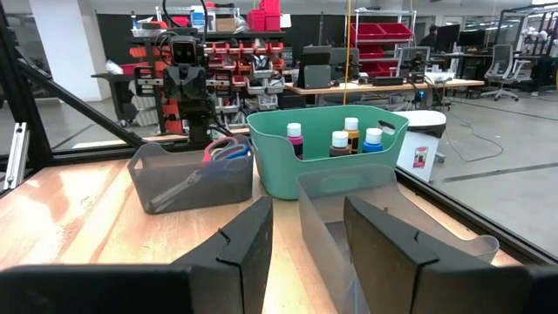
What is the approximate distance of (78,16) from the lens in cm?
425.6

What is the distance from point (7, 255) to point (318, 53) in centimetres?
225.7

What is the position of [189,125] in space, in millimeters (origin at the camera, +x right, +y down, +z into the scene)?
(-231, -84, 706)

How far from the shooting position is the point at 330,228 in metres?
0.39

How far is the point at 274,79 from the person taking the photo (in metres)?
2.32

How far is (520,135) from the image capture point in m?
3.31

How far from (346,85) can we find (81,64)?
439.7 cm

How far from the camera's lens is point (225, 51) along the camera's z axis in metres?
2.18

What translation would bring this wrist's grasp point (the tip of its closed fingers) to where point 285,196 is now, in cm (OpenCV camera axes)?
(-0.3, 4.5, 35.5)

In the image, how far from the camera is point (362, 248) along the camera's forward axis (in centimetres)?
8.6

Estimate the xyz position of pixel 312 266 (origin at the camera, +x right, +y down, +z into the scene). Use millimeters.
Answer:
(37, 126, 324)

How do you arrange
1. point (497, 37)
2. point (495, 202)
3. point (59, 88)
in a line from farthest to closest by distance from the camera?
point (497, 37)
point (495, 202)
point (59, 88)

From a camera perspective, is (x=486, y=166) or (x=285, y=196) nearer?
(x=285, y=196)

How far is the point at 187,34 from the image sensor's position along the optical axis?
1.897ft

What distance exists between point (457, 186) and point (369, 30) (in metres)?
3.41

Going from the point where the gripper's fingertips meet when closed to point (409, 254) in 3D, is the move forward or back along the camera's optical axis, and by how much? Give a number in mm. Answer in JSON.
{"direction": "back", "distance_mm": 48}

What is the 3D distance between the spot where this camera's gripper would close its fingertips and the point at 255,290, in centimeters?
4.5

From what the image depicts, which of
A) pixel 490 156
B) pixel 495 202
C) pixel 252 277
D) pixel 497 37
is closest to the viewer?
pixel 252 277

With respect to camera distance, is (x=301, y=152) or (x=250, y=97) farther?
(x=250, y=97)

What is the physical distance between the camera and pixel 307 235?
1.157 feet

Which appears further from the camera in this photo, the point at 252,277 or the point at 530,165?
the point at 530,165

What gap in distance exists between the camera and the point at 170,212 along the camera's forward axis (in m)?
0.45

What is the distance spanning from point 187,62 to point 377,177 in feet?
1.37

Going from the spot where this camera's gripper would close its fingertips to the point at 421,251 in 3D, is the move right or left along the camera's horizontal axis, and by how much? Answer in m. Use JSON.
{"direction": "right", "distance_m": 0.021}

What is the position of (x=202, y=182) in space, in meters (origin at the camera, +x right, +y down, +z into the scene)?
(-0.125, 0.039, 0.447)

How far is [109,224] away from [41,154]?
14.80 inches

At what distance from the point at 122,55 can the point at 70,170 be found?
459.1cm
